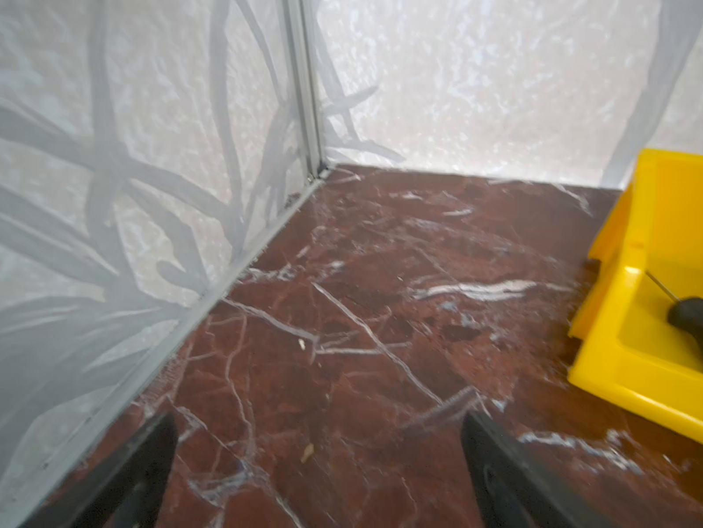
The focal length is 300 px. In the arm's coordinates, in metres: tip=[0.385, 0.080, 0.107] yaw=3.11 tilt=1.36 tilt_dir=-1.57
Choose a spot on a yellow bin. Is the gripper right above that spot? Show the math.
Yellow bin: pixel (670, 232)
Spot straight below the gripper: (339, 520)
Error right in the picture ~ 0.273 m
Error up in the picture ~ 0.151 m
Picture right, in the arm's axes = (cos(yaw), sin(yaw)) = (cos(3.11), sin(3.11)) = (-1.000, 0.032)
Picture up, in the arm's axes = (-sin(yaw), cos(yaw)) = (-0.032, -1.000)
Move = error right * picture right + error up * picture up = 0.273 * (-1.000, 0.032) + 0.151 * (-0.032, -1.000) = (-0.278, -0.142) m
Target = tip + move = (0.385, 0.080) + (-0.278, -0.142) = (0.107, -0.062) m
Length of the move = sqrt((-0.278)**2 + (-0.142)**2) = 0.312 m
Lined up (within 0.02 m)? 0.312 >= 0.02, so no
